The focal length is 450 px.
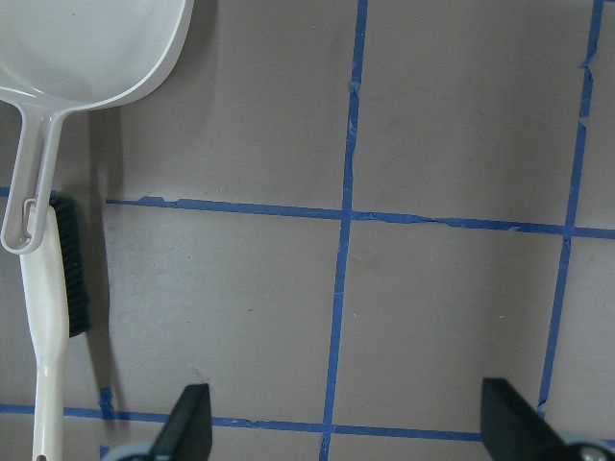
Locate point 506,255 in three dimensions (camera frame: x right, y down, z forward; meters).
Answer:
(0.209, 0.027, 0.473)

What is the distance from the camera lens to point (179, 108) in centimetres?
44.9

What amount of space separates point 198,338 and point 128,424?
0.128m

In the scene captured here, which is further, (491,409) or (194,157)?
(194,157)

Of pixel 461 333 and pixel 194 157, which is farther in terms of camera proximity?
pixel 461 333

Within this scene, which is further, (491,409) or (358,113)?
(358,113)

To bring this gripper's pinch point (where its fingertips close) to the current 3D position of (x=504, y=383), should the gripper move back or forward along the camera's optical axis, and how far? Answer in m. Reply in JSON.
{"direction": "back", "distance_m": 0.023}

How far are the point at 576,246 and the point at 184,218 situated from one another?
1.358ft

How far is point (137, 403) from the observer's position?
0.491 metres

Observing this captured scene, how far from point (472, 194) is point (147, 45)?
0.359 metres

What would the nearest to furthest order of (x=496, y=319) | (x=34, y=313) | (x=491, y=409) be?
(x=491, y=409)
(x=34, y=313)
(x=496, y=319)

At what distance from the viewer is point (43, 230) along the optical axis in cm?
38.0

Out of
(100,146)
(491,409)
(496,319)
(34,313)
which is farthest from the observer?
(496,319)

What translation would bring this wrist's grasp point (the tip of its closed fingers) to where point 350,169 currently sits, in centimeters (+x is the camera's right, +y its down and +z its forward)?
(3.0, -12.0, 29.9)

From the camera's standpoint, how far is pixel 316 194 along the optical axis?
462mm

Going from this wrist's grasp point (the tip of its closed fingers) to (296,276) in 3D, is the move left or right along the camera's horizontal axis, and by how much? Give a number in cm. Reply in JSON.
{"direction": "left", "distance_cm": 2.6}

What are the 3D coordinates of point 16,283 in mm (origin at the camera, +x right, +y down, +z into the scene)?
(-309, 56, 470)

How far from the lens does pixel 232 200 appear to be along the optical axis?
462mm

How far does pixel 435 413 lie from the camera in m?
0.498

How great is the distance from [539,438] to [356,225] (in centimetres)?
36.1

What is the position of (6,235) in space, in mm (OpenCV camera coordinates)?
(-253, 4, 371)

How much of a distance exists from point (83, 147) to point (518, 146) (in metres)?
0.444

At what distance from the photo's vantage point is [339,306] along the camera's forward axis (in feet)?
1.572

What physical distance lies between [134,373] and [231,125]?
0.941 ft

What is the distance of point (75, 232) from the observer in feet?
1.502

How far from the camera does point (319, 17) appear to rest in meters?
0.438

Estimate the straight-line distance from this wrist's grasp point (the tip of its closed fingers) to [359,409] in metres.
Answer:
0.367
